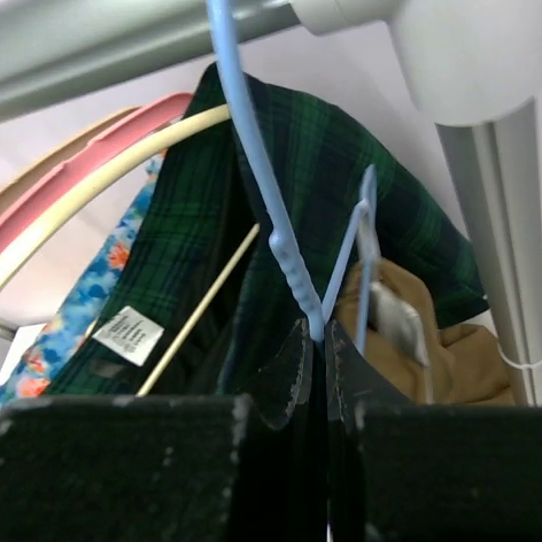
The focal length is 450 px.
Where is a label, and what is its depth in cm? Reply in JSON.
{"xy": [130, 334], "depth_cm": 28.9}
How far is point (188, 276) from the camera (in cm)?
28.8
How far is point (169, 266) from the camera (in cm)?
28.6
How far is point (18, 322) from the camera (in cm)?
93.4
